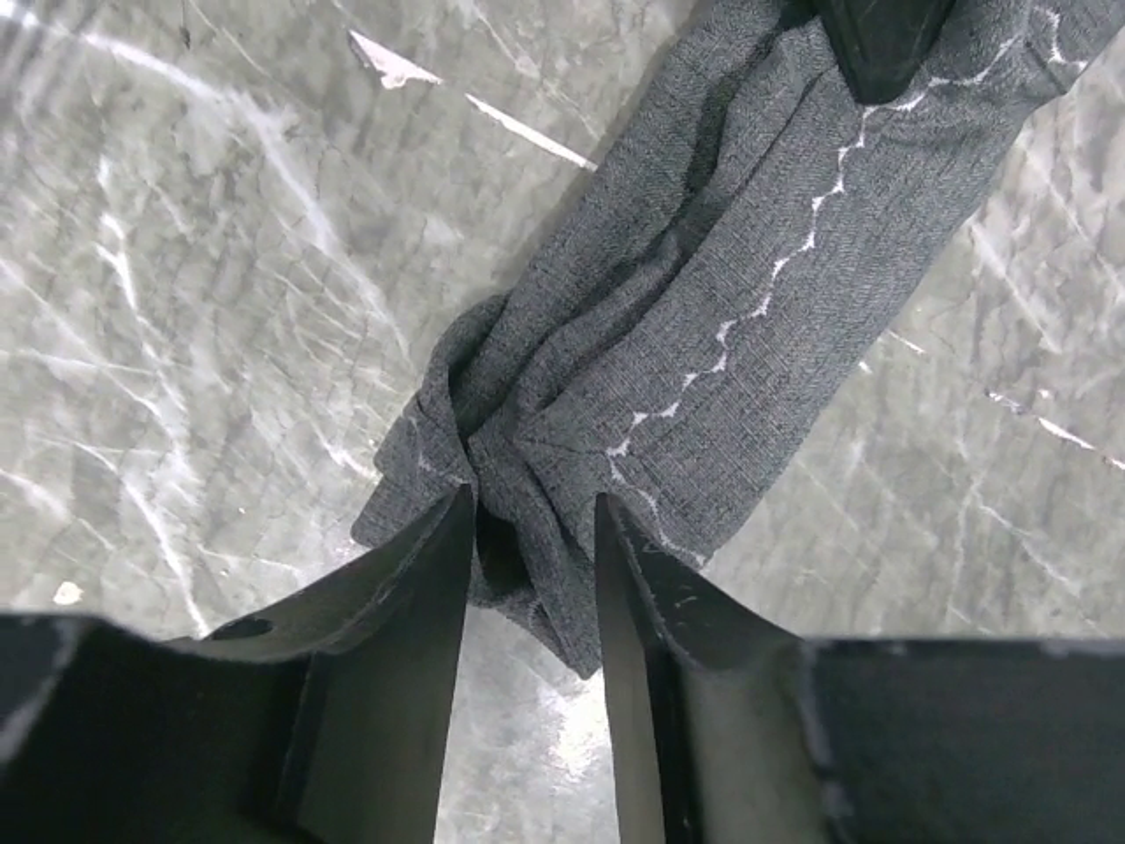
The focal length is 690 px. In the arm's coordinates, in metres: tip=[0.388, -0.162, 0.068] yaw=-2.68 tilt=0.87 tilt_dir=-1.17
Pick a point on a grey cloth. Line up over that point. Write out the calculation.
Grey cloth: pixel (763, 218)
Going straight down, the gripper lands at: (530, 493)
Error right in the image ≈ 0.061 m
Error up in the image ≈ 0.073 m
Image right, in the arm's axes = (cos(yaw), sin(yaw)) = (cos(-2.68), sin(-2.68)) = (-0.895, -0.445)
Image up, in the arm's axes = (-sin(yaw), cos(yaw)) = (0.445, -0.895)
Move = error right × image right + error up × image up = 0.061 × (-0.895, -0.445) + 0.073 × (0.445, -0.895) = (-0.022, -0.092) m
New position = tip + move = (0.388, -0.162) + (-0.022, -0.092) = (0.366, -0.254) m
Distance to move = √((-0.022)² + (-0.092)²) = 0.095 m
Lined up before moving (within 0.02 m)? 0.095 ≥ 0.02, so no
